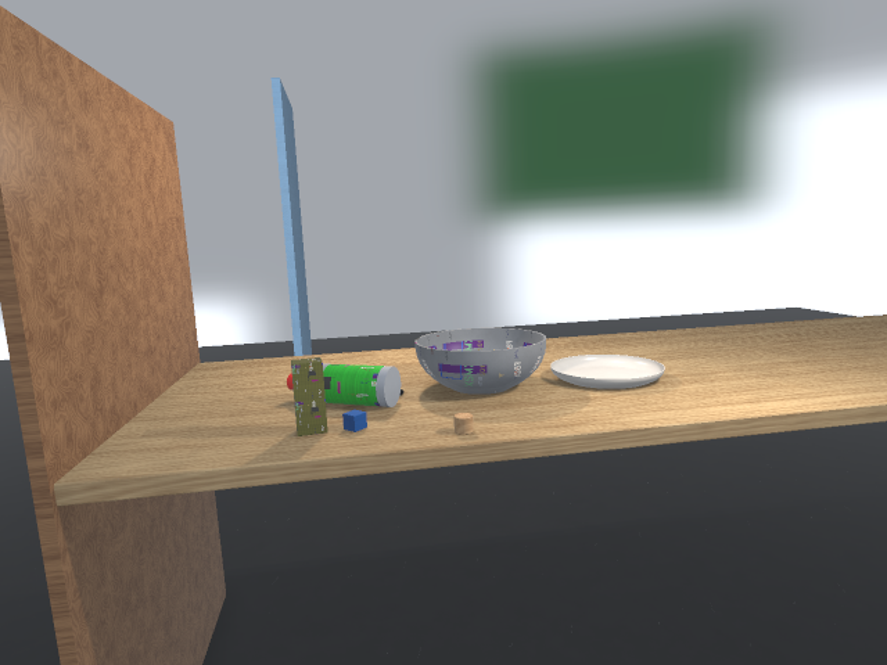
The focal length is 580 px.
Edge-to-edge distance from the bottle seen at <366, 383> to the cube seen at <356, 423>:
0.071 m
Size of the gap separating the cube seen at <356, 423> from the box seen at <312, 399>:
0.024 m
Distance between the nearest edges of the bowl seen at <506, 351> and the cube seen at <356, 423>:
0.172 m
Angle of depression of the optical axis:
9 deg
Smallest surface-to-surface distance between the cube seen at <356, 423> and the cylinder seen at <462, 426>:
0.136 m
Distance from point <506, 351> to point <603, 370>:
0.298 m
